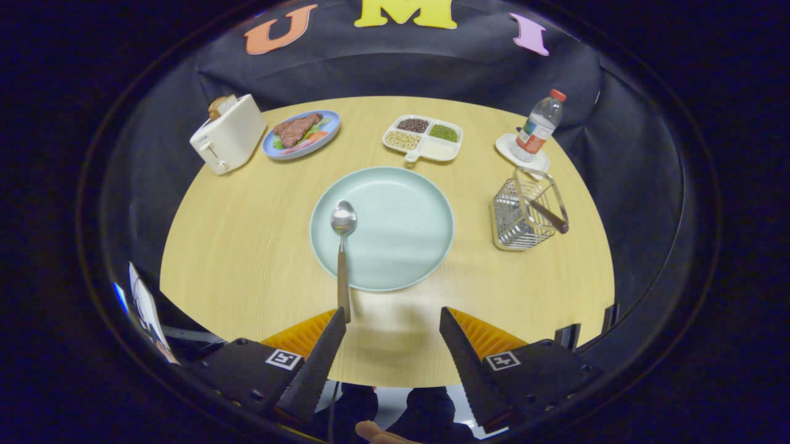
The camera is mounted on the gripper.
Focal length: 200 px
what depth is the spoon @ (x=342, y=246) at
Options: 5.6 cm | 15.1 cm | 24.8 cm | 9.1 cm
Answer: 24.8 cm
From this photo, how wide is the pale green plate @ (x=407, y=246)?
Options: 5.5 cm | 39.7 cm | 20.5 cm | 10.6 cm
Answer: 20.5 cm
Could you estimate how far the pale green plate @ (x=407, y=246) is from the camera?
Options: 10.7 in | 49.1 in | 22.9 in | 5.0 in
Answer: 10.7 in
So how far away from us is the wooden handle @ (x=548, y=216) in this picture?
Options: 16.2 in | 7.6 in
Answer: 7.6 in
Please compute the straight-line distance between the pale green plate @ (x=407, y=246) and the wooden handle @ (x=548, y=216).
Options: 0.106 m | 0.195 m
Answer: 0.195 m
